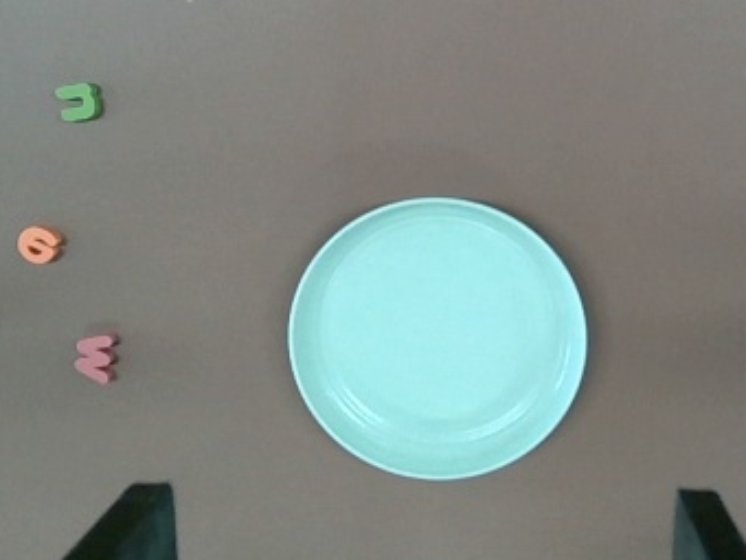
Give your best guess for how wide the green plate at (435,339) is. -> The green plate at (435,339): about 199mm.
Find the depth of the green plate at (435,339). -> Approximately 584mm.
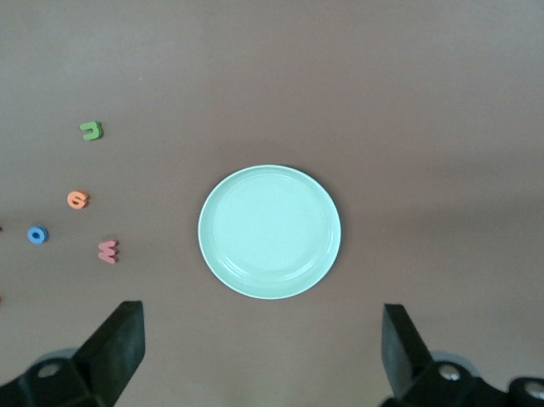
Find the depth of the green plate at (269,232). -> Approximately 585mm.
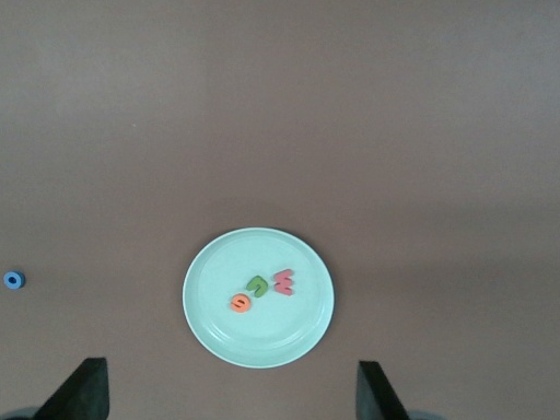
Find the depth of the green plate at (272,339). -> Approximately 586mm.
